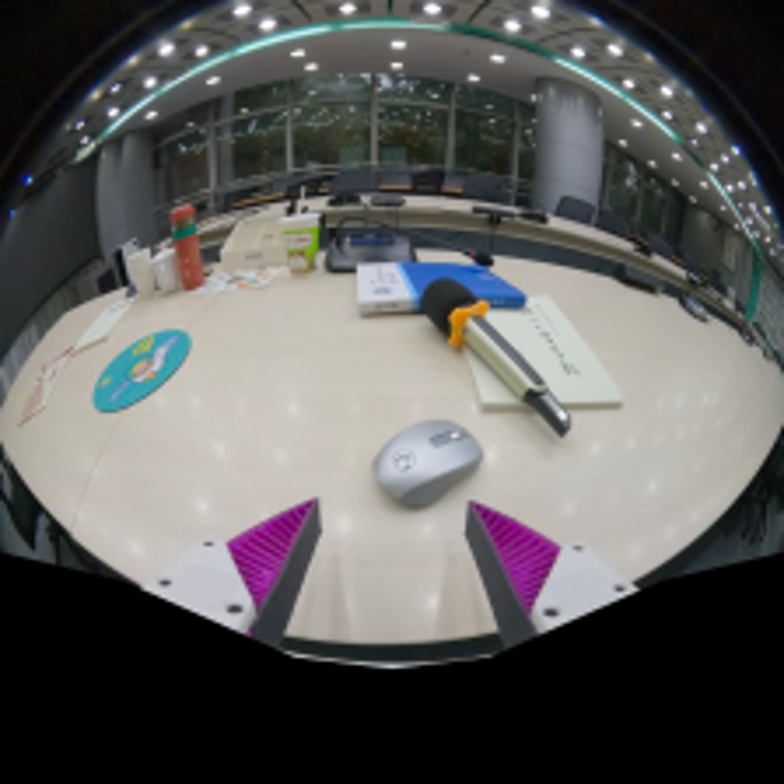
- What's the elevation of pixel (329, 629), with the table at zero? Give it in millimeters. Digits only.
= 0
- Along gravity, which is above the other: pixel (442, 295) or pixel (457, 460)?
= pixel (442, 295)
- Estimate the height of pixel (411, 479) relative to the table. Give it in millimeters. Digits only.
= 28
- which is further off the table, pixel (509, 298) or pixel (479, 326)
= pixel (479, 326)
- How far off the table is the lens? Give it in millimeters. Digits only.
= 229
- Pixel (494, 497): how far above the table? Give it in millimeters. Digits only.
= 0
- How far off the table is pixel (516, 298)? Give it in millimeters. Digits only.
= 32
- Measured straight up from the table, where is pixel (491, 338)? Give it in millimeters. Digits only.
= 49
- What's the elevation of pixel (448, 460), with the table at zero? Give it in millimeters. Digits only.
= 27
